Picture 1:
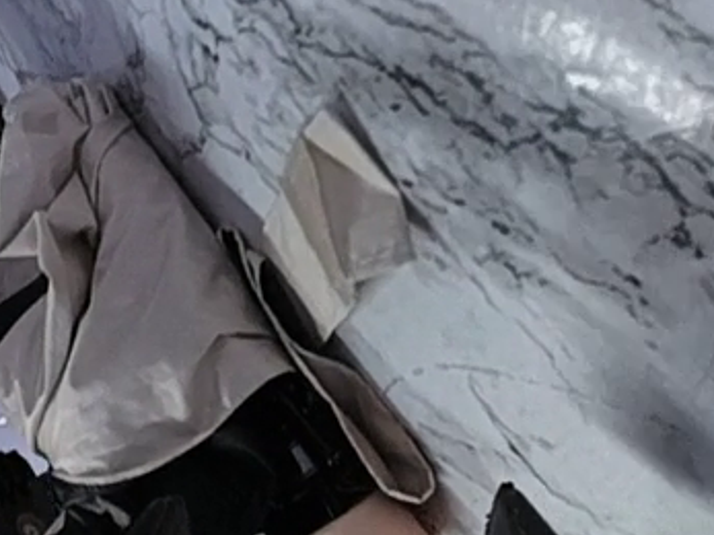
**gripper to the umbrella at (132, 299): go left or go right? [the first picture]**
left

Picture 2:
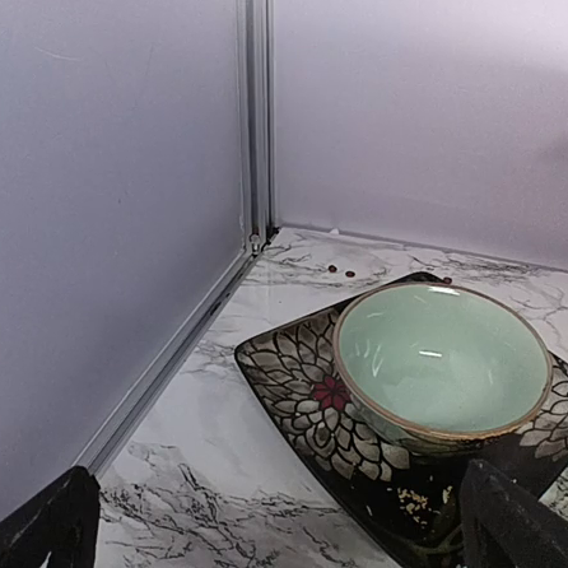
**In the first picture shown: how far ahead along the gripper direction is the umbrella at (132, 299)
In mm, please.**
81

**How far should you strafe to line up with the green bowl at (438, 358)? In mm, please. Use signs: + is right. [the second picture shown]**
98

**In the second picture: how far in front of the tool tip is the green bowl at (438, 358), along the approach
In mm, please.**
138

